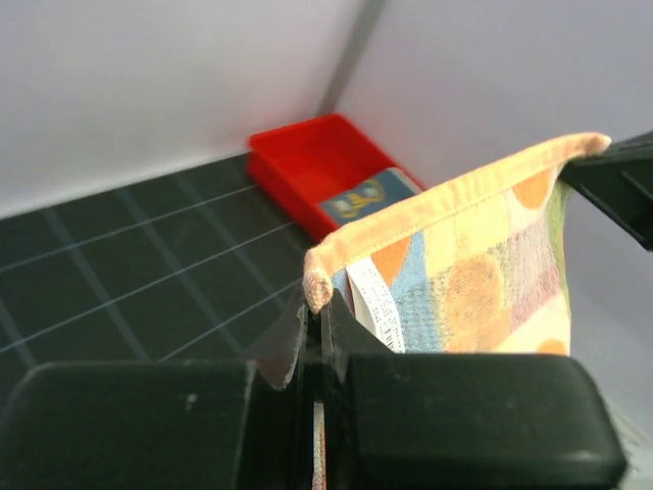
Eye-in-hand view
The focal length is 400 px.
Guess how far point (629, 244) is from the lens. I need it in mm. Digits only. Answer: 675
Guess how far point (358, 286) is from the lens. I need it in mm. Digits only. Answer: 156
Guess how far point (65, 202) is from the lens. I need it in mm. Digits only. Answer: 613
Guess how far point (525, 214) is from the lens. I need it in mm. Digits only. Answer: 228
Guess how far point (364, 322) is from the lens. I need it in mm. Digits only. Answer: 156
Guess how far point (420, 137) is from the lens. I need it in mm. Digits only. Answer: 849
